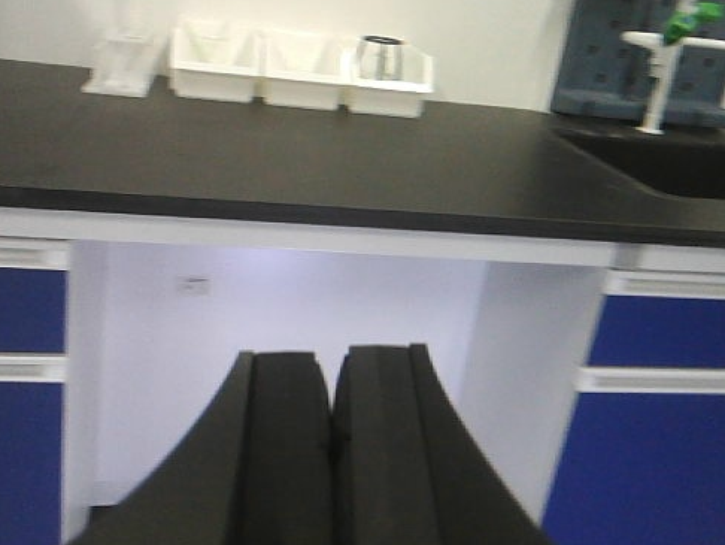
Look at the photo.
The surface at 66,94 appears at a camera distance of 1.17m.
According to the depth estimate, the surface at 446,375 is 1.41m from the camera.
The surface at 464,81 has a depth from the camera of 1.57m.
